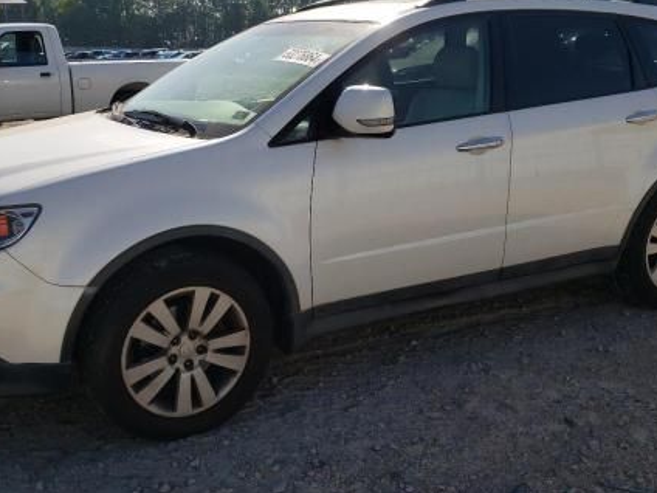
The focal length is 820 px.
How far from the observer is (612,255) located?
177 inches

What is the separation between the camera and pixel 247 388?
3482 mm

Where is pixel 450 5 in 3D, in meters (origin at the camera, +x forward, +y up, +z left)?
(3.99, 1.18, -0.59)

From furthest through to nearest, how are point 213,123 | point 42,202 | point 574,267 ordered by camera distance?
1. point 574,267
2. point 213,123
3. point 42,202

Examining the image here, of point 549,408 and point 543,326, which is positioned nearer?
point 549,408

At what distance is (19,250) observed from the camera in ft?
9.64

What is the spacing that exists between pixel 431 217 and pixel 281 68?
987 mm

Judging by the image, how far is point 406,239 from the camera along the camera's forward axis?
3733 millimetres

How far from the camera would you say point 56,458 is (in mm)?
3257

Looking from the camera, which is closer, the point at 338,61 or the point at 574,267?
the point at 338,61

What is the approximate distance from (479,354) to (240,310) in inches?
56.0

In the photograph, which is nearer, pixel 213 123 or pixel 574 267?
pixel 213 123

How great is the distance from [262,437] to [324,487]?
0.44 meters

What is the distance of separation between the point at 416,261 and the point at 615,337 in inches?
53.6

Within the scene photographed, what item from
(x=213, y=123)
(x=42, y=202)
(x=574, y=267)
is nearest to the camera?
(x=42, y=202)

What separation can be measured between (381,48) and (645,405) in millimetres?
1974

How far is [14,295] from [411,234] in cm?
172

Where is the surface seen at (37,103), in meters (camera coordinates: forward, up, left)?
(11.80, 2.09, 4.24)

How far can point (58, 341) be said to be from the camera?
305cm

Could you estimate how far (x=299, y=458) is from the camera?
10.7 feet

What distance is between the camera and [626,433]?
11.4 feet

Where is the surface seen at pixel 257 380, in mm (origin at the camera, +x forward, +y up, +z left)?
(3511, -569, 301)

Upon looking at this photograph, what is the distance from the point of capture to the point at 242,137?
11.1ft
